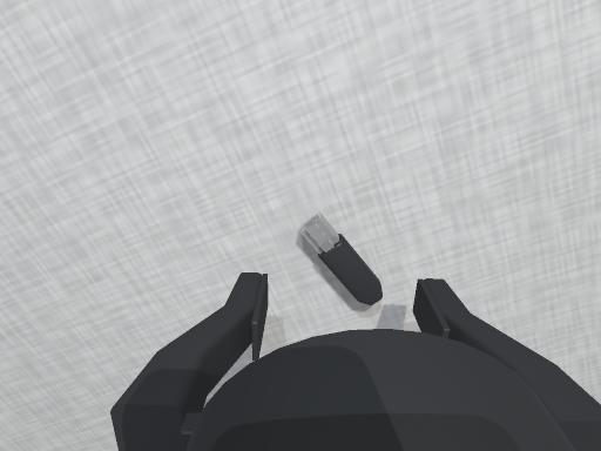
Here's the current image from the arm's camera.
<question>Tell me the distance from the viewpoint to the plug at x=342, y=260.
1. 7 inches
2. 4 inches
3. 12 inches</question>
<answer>1</answer>
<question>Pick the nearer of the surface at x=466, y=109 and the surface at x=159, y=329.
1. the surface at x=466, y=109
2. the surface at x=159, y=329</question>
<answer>1</answer>
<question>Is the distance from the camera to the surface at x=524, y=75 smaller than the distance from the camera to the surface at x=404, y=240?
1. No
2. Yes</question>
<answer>2</answer>
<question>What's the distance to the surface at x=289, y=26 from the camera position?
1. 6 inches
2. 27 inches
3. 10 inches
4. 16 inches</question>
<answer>1</answer>
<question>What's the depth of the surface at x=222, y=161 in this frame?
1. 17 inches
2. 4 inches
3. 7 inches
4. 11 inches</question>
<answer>3</answer>
